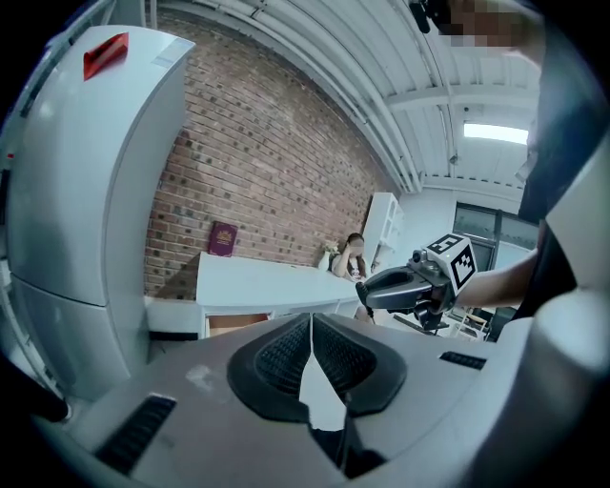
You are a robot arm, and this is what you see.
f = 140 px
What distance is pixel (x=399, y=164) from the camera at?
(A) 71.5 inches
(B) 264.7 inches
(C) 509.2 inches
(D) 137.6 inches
(A)
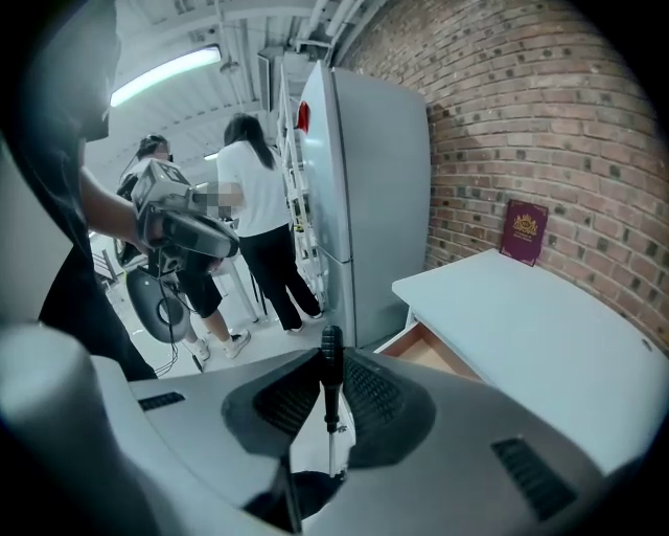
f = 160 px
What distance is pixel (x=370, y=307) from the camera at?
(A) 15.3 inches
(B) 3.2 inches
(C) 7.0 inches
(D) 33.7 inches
(D)
